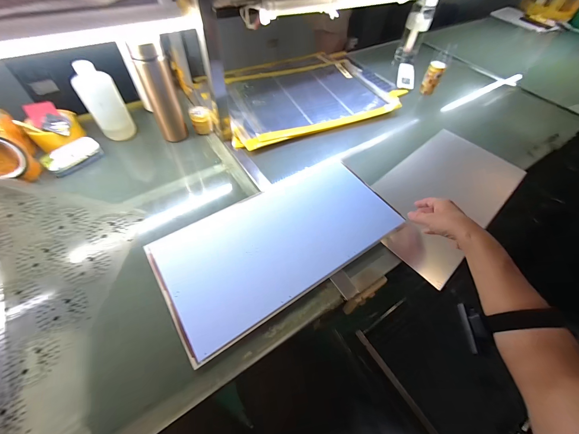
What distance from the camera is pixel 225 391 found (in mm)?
525

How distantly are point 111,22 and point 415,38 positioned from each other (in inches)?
41.55

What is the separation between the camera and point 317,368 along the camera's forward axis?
579mm

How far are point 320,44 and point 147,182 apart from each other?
1.381 metres

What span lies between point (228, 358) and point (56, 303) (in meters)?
0.234

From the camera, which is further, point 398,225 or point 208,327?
point 398,225

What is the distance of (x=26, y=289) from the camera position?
0.956 ft

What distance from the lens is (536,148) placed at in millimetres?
803

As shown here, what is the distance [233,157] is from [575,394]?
66.8 centimetres

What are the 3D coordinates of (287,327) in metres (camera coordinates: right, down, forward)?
(-0.003, 0.185, 0.416)

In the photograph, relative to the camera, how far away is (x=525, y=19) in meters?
1.738

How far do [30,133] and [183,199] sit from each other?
39.3 centimetres

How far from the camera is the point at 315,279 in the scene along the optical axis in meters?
0.461

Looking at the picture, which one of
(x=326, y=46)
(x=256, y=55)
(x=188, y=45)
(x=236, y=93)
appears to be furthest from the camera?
(x=256, y=55)

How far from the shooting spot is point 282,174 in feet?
2.151

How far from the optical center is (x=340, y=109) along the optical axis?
790 millimetres

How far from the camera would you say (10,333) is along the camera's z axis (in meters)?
0.270

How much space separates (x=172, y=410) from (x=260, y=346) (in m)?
0.142

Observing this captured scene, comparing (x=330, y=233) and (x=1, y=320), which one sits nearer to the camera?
(x=1, y=320)

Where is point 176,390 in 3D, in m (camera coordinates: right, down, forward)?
(-0.163, 0.251, 0.360)

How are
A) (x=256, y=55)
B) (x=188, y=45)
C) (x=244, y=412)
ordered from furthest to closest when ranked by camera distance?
(x=256, y=55), (x=188, y=45), (x=244, y=412)

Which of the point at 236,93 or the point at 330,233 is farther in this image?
the point at 236,93

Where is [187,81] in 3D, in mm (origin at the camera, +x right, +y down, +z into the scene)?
(-318, -424, 778)
